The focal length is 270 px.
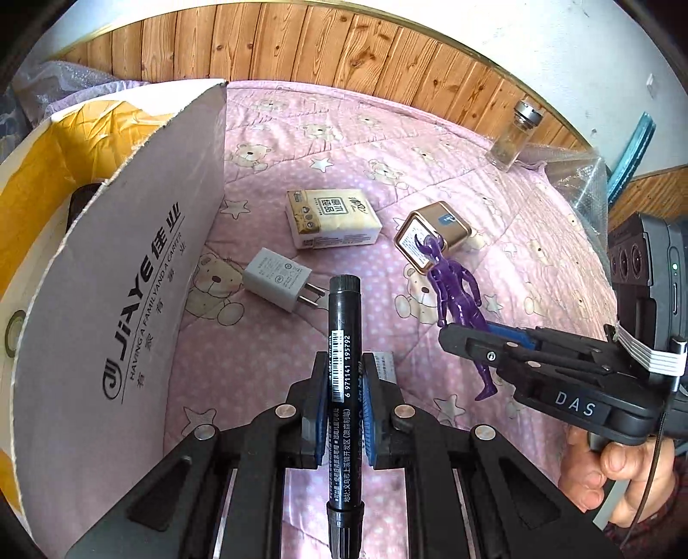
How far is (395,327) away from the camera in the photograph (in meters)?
0.201

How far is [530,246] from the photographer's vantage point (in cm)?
33.5

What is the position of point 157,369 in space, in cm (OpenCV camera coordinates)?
(-10.3, 4.3, 11.5)

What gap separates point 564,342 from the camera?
0.432 ft

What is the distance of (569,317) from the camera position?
277 millimetres

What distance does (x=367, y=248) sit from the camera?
0.776 ft

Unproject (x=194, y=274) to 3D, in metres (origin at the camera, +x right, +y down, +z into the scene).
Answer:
(-0.116, -0.014, 0.181)

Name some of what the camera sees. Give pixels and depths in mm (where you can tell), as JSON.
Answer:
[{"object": "black marker", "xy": [343, 387], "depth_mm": 97}, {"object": "glass jar", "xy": [514, 136]}, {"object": "bed", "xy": [538, 267], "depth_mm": 312}, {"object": "tissue pack", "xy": [333, 217], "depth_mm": 211}, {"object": "cardboard box", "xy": [108, 310]}, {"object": "white charger plug", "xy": [280, 286], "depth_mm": 174}]

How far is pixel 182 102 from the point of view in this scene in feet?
0.453

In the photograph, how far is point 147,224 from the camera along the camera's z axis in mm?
91

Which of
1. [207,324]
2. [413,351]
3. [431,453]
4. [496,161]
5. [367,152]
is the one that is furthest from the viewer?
[496,161]

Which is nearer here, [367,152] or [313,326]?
[313,326]

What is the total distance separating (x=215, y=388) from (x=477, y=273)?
0.874ft

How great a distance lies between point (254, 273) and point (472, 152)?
1.807 feet

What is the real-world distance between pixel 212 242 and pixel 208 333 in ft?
0.268

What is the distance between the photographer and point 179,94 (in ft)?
0.431

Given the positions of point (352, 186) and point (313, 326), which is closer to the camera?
point (313, 326)

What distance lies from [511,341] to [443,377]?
76mm
